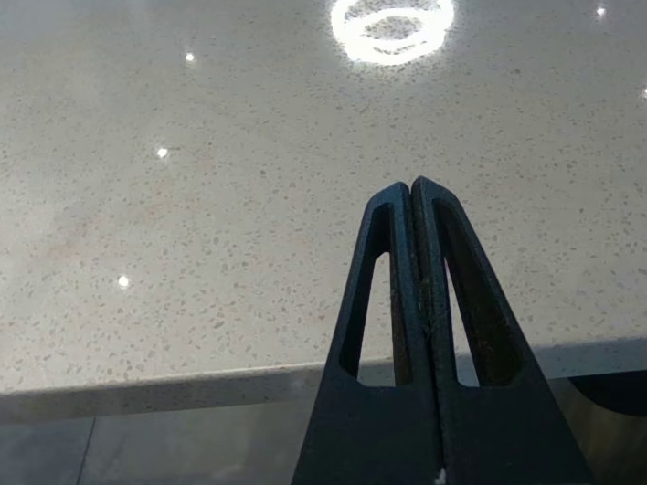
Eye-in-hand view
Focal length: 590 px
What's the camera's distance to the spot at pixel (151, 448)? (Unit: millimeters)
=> The distance from the camera to the spot at pixel (151, 448) is 1183 millimeters.
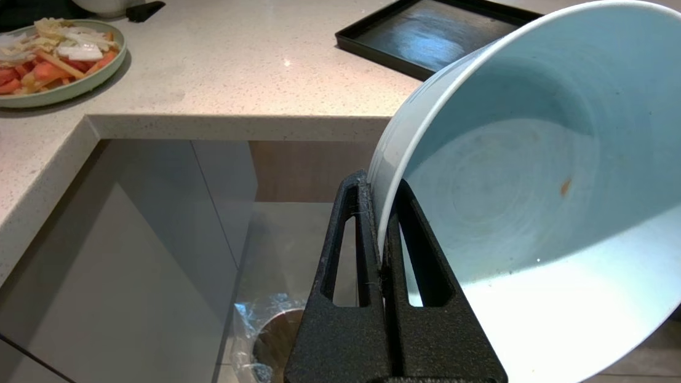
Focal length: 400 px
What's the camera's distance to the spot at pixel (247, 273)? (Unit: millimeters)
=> The distance from the camera to the spot at pixel (247, 273) is 1272 millimeters.
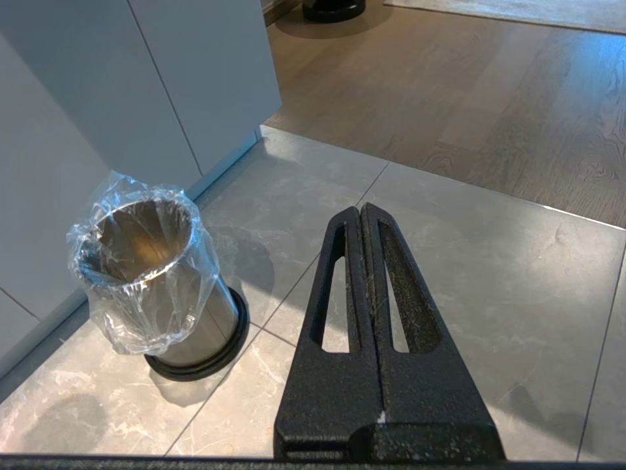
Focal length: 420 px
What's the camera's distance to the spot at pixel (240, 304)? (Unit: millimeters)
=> The distance from the camera to the spot at pixel (240, 304) is 909 millimeters.
